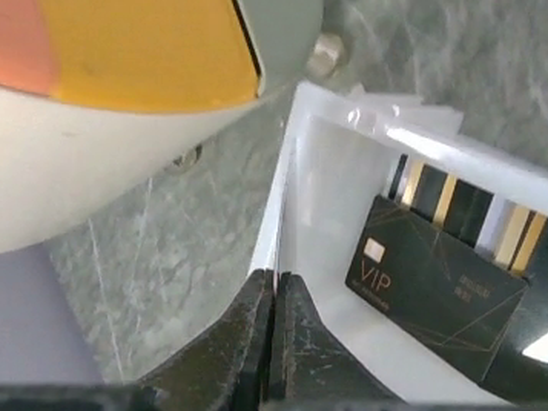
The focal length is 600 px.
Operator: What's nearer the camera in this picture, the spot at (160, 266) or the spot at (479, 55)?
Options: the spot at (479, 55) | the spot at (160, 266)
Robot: the spot at (479, 55)
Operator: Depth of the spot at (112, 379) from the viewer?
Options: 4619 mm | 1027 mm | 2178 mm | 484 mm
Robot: 484 mm
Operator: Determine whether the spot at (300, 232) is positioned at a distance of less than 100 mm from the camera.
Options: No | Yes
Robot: No
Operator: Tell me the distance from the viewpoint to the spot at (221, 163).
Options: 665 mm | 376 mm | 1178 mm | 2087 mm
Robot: 376 mm
